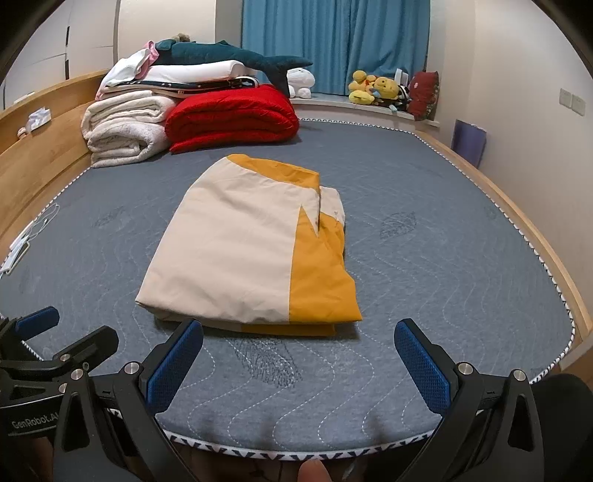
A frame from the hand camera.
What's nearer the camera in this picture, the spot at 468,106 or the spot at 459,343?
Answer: The spot at 459,343.
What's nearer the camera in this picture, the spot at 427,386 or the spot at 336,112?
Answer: The spot at 427,386.
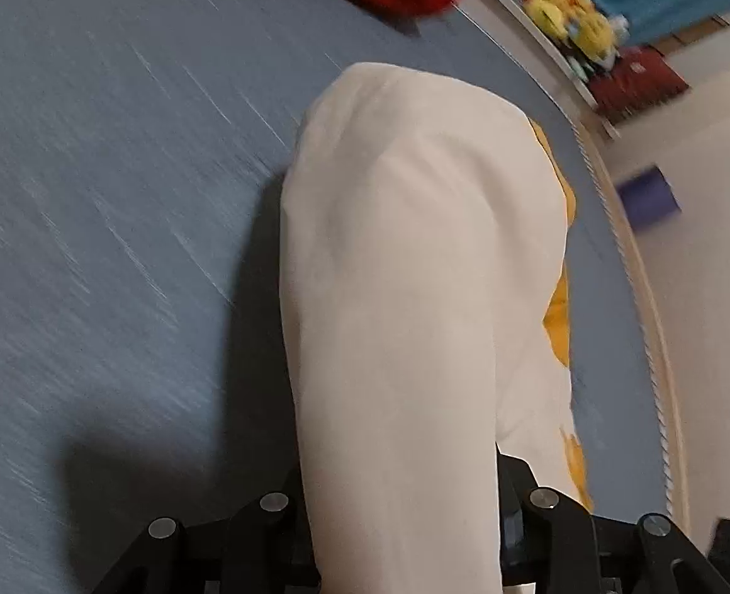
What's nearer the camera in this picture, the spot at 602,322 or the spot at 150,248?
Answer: The spot at 150,248.
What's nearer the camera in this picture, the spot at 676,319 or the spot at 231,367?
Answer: The spot at 231,367.
